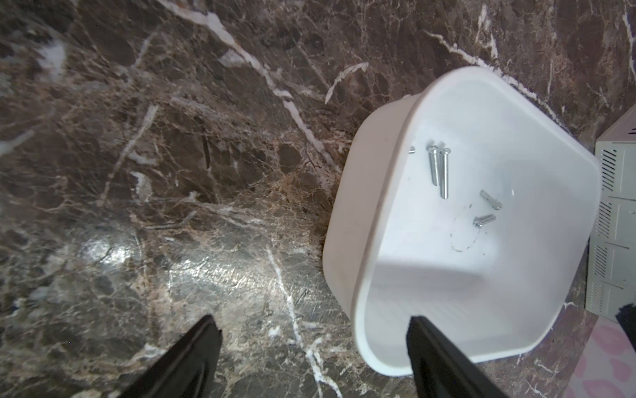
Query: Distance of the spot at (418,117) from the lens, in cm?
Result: The spot at (418,117) lies at roughly 10.5 cm from the camera.
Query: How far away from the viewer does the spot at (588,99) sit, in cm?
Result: The spot at (588,99) has a depth from the camera of 30.1 cm.
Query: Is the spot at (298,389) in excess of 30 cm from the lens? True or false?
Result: false
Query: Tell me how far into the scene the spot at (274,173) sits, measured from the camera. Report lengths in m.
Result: Relative to the camera, the spot at (274,173) sits at a depth of 0.150 m.
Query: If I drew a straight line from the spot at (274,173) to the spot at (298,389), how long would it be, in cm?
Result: The straight-line distance between the spot at (274,173) and the spot at (298,389) is 16.8 cm.
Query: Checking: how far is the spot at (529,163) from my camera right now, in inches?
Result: From the viewpoint of this photo, the spot at (529,163) is 8.4 in away.
